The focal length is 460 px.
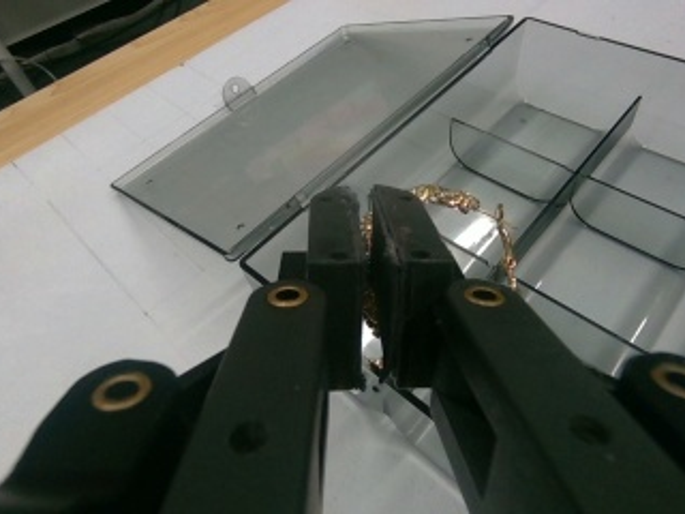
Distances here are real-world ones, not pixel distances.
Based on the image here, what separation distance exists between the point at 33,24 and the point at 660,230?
1642 millimetres

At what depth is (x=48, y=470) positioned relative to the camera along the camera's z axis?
4.8 centimetres

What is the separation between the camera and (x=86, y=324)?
19.6 centimetres

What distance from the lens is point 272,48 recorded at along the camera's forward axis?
0.314 metres

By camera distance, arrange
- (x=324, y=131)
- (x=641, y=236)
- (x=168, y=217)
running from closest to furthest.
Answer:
1. (x=641, y=236)
2. (x=168, y=217)
3. (x=324, y=131)

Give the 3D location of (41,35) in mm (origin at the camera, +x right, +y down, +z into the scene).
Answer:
(-953, -703, 1447)

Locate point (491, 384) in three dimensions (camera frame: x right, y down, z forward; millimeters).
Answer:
(19, 17, 60)

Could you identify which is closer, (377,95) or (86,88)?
(377,95)

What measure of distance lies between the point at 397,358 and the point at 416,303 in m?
0.012

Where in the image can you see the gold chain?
(461, 204)

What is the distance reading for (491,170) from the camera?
0.743 ft

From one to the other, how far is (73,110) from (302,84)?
171 mm

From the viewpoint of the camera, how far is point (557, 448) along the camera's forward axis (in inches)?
1.92

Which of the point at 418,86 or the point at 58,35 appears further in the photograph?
the point at 58,35

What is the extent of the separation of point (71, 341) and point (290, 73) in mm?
200

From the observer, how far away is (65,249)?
22.3cm

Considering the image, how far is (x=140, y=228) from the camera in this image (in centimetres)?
22.6

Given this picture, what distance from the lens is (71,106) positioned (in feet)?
1.075
